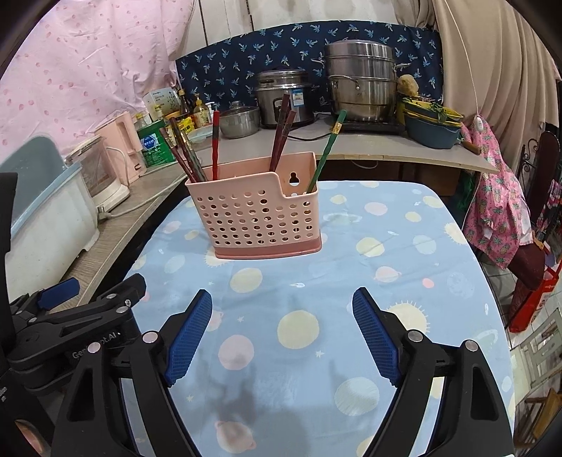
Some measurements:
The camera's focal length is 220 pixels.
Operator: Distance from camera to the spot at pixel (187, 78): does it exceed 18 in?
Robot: Yes
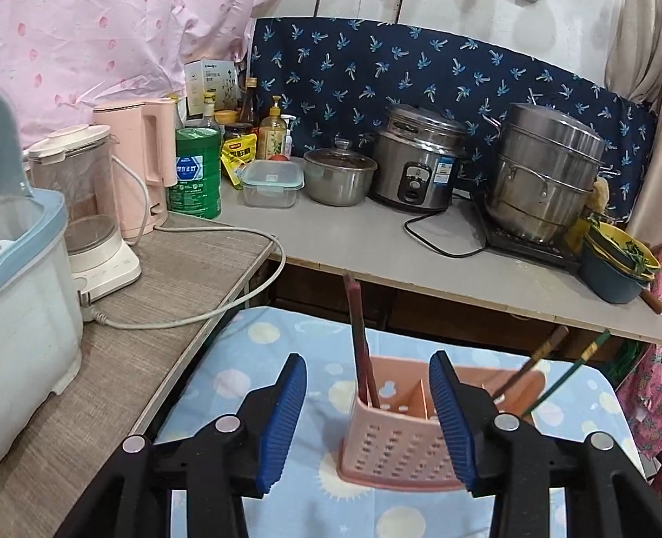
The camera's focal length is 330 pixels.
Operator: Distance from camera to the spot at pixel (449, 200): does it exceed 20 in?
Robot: Yes
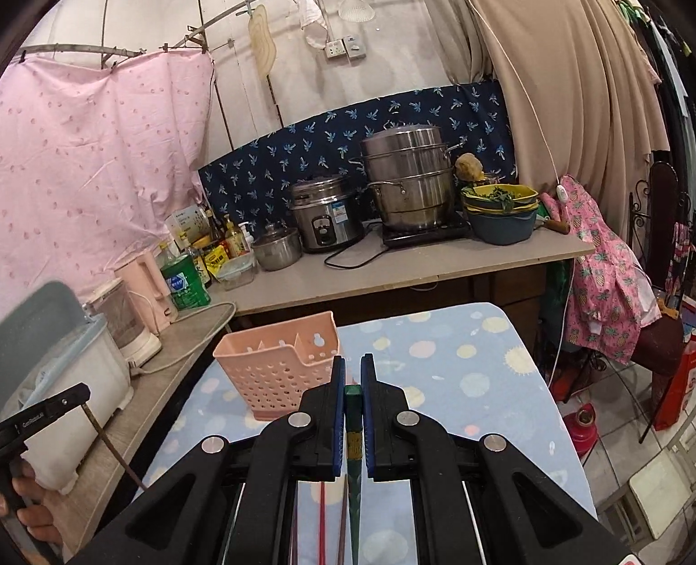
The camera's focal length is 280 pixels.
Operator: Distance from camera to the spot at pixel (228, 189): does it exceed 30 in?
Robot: Yes
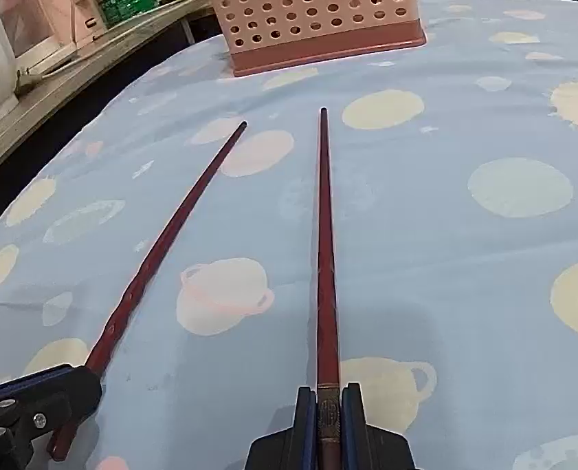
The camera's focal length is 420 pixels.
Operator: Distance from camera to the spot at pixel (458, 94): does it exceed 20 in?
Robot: No
